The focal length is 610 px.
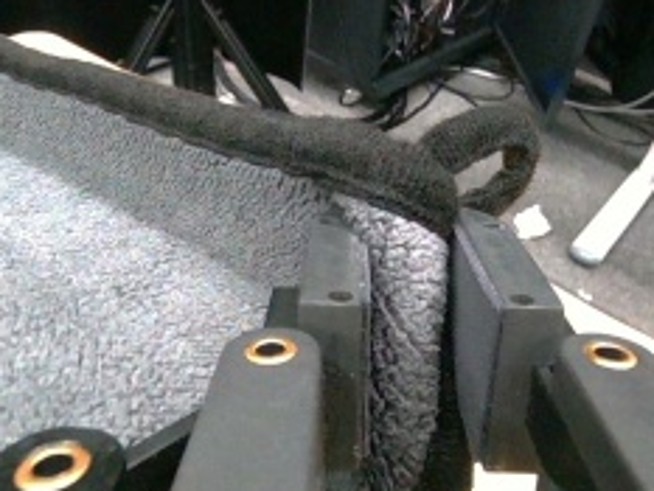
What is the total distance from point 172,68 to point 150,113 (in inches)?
53.74

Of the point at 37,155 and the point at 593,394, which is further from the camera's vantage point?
the point at 37,155

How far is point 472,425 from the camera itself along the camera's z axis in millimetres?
82

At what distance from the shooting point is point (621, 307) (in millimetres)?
1187

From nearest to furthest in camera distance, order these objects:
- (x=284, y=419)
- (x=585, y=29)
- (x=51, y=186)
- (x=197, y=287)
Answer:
(x=284, y=419) → (x=197, y=287) → (x=51, y=186) → (x=585, y=29)

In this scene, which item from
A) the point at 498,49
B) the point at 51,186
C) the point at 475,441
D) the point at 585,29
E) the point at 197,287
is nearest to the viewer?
the point at 475,441

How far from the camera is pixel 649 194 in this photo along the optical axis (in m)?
1.414

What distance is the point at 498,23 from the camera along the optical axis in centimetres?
178.9

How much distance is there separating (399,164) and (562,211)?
1.406 metres

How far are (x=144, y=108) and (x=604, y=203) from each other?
1464 millimetres

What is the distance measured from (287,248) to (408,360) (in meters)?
0.035

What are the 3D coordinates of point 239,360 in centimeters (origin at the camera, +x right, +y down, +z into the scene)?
(-1.0, 1.3, 6.9)

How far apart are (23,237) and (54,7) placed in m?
1.306

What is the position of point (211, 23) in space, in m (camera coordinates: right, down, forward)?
(-0.253, -0.493, 1.358)

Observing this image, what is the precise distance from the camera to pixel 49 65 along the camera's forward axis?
160 millimetres

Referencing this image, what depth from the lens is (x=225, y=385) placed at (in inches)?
2.53

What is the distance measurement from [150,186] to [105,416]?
0.067m

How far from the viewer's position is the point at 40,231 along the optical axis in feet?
0.443

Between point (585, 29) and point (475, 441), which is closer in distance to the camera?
point (475, 441)

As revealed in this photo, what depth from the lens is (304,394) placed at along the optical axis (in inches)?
2.47

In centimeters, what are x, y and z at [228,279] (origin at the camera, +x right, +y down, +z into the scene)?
(-1.9, 0.7, 12.3)

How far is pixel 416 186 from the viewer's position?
94mm

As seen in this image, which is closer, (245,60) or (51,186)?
(51,186)
